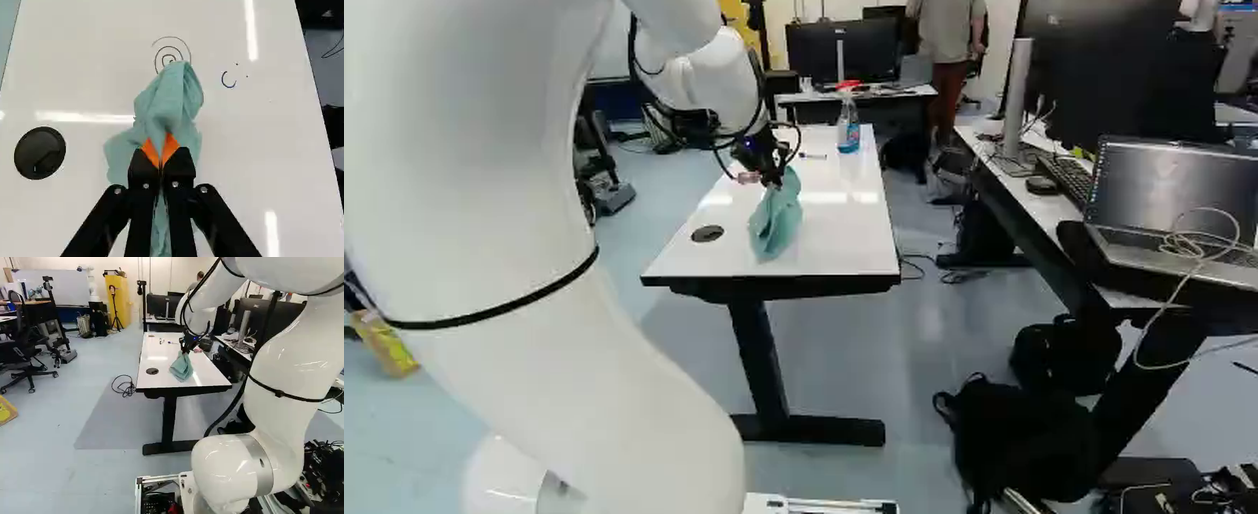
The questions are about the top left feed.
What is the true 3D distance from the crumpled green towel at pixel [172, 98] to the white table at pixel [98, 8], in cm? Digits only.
31.6
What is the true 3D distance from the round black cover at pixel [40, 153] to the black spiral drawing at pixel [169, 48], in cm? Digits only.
30.1
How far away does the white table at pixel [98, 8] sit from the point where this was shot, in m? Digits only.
0.393
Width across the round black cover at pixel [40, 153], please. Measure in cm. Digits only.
8.7
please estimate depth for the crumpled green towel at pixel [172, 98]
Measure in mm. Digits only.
197
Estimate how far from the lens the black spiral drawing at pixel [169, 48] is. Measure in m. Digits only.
0.372
